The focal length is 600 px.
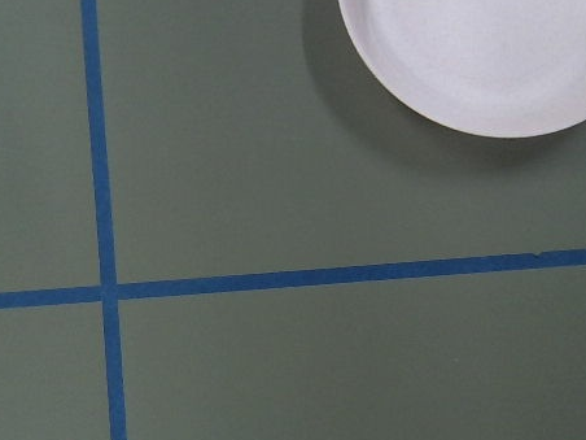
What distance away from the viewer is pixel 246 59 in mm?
389

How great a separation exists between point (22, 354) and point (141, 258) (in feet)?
0.32

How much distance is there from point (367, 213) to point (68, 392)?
0.722 feet

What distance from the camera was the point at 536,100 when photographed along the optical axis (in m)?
0.38

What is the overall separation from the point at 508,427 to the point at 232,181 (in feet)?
0.76

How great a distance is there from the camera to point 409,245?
1.247 ft

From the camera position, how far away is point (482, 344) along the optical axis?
14.78 inches

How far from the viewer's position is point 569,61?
1.257ft

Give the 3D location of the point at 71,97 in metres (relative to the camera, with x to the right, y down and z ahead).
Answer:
(-0.141, -0.078, 0.385)

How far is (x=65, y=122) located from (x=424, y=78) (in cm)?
22.8

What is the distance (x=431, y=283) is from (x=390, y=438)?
9.9 centimetres

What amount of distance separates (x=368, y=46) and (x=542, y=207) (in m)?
0.15

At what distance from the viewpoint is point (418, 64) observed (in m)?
0.38

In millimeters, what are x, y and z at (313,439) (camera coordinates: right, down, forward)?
(13, 137, 369)

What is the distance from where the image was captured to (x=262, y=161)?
0.38m

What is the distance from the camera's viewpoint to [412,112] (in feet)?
1.27

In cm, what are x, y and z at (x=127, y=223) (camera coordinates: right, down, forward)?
(-10.5, 0.2, 37.9)

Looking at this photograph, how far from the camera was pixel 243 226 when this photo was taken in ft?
1.25
